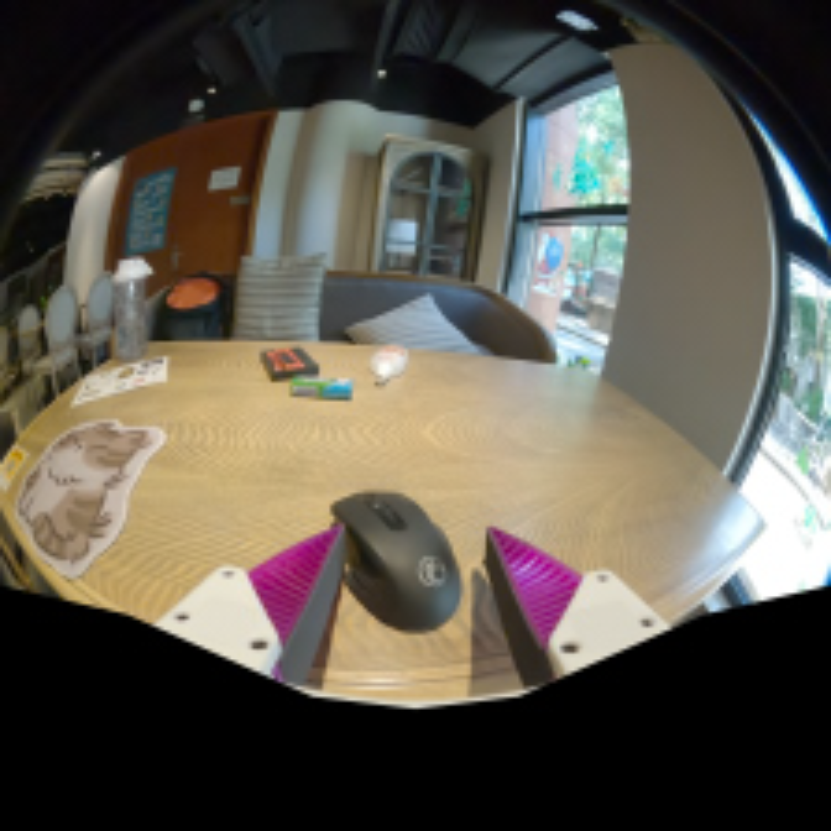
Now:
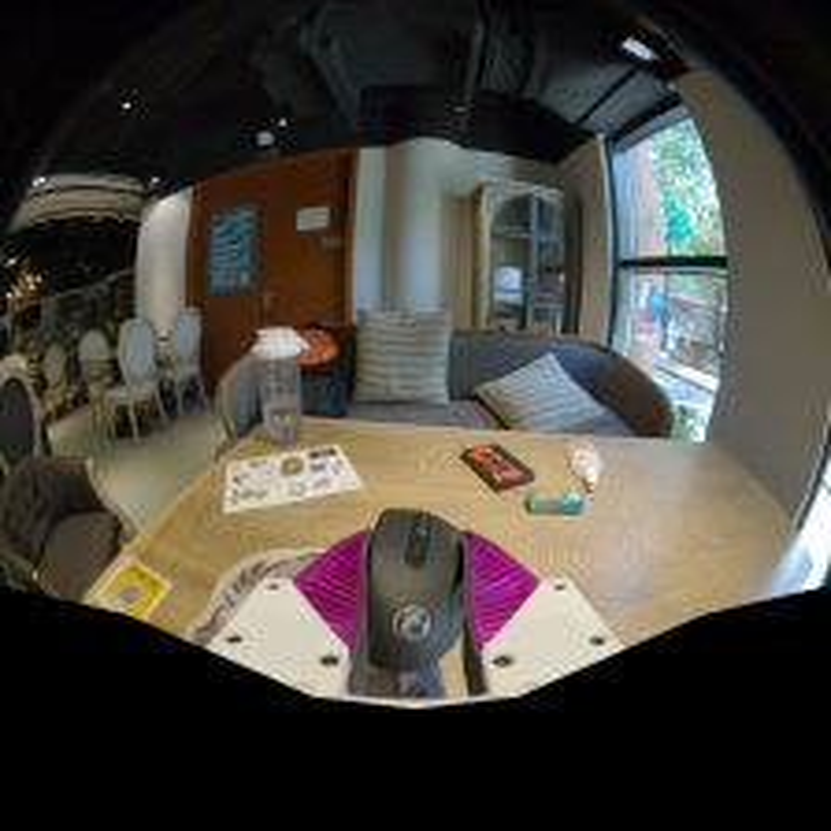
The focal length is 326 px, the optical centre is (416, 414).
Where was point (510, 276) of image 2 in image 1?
[405, 228]
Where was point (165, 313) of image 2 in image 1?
[86, 280]
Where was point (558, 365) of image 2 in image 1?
[434, 306]
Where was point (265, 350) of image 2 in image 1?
[119, 276]
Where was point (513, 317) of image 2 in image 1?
[406, 268]
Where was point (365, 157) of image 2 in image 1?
[282, 120]
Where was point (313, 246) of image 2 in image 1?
[222, 205]
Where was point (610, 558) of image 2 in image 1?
[359, 438]
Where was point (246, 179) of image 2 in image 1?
[172, 145]
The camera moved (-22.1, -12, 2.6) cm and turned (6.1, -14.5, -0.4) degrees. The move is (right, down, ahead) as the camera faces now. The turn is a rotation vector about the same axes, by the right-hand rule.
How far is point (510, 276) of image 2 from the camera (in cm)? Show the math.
In image 1: (405, 228)
Lens distortion: too large to triangulate
Depth by eye ≈ 228.8 cm
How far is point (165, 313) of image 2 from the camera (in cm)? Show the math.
In image 1: (86, 280)
Lens distortion: too large to triangulate
Depth by eye ≈ 259.2 cm
